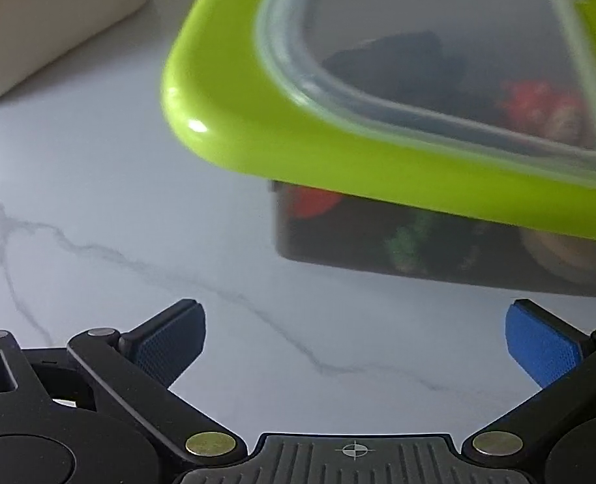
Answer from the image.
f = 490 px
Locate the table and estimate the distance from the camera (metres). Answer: (60, 212), 0.334m
